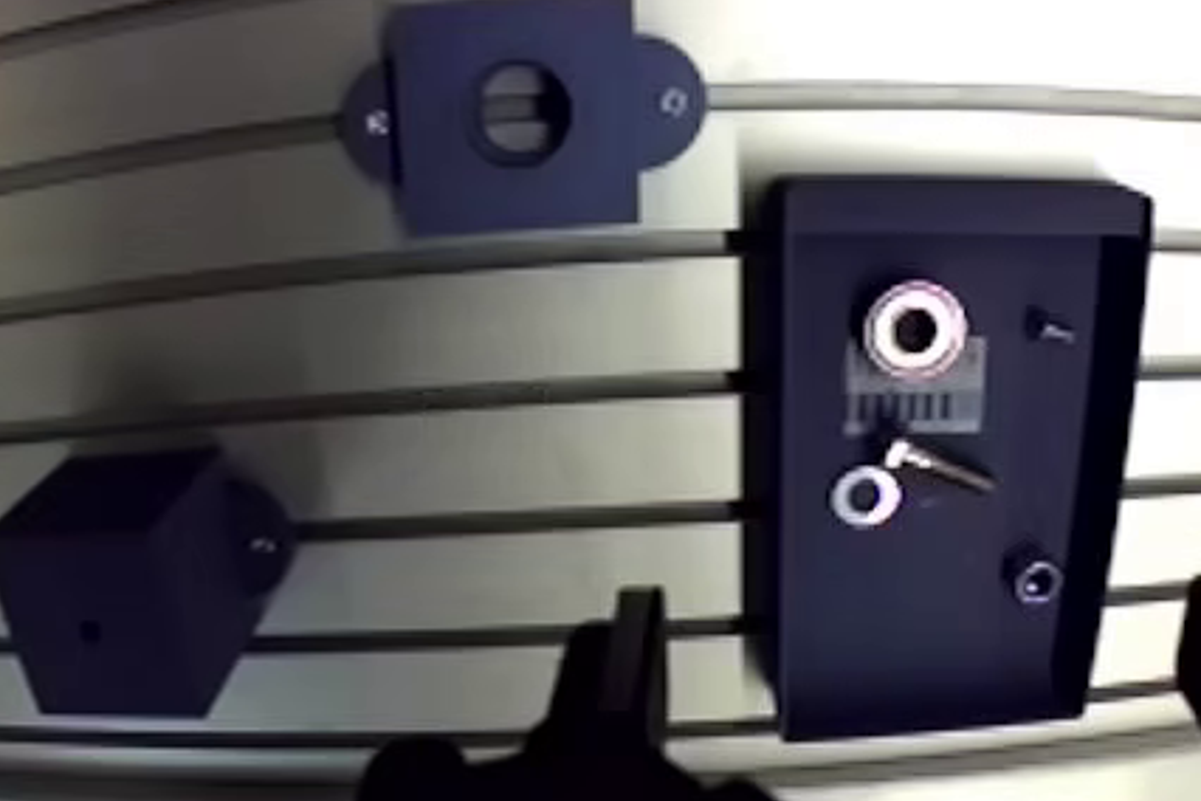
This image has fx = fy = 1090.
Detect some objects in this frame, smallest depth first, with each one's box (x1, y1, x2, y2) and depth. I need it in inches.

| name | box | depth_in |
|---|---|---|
| metal bearing ring | [863, 279, 967, 381] | 14.5 |
| silver bolt | [882, 437, 995, 494] | 14.7 |
| metal bearing ring | [829, 465, 905, 530] | 15.5 |
| metal nut | [1004, 547, 1066, 606] | 16.1 |
| black box | [747, 178, 1150, 739] | 16.5 |

